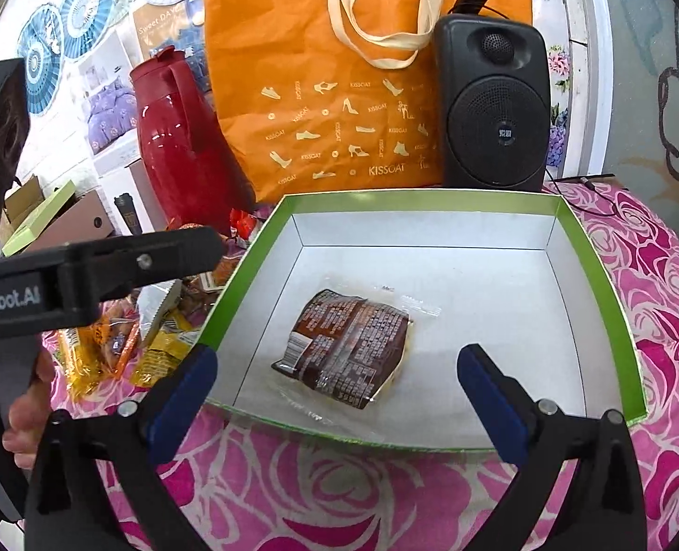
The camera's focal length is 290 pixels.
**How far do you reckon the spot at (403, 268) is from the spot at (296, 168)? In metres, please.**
Somewhere around 0.178 metres.

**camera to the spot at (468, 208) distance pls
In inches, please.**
Depth: 9.5 inches.

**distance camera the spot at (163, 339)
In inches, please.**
That's 7.9 inches.

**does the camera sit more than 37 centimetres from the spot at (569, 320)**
No.

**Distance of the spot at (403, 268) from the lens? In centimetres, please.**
I'd estimate 27.3 centimetres.

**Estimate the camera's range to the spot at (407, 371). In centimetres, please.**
It's about 20.0 centimetres away.

